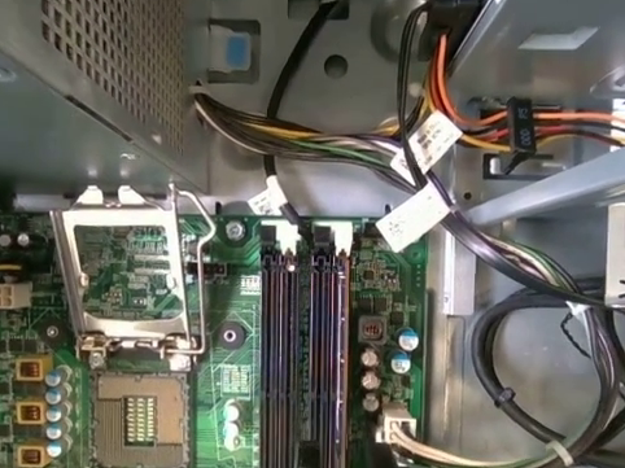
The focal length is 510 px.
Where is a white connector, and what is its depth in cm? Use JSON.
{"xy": [402, 429], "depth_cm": 19.2}
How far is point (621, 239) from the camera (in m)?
0.167
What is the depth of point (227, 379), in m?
0.215
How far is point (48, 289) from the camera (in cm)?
21.3
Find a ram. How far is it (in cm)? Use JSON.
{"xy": [340, 397], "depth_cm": 20.1}
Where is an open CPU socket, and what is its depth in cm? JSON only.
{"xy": [134, 424], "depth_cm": 21.6}
